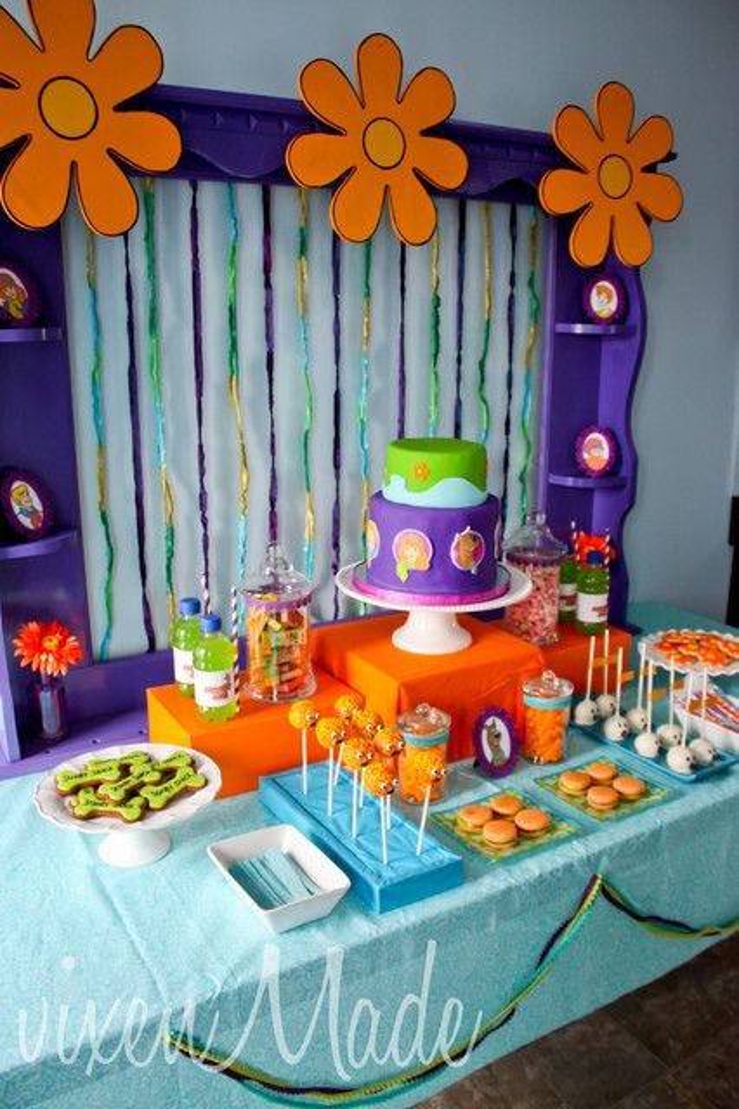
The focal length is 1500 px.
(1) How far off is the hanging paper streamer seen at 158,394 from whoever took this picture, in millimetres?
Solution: 2492 millimetres
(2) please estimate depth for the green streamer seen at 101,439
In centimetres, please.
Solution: 246.0 centimetres
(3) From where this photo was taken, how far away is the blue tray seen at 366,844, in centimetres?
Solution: 211.9 centimetres
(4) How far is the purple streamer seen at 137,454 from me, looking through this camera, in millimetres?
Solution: 2499 millimetres
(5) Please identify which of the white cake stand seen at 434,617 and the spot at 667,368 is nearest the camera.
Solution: The white cake stand seen at 434,617
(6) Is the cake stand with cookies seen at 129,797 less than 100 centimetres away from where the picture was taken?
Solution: No
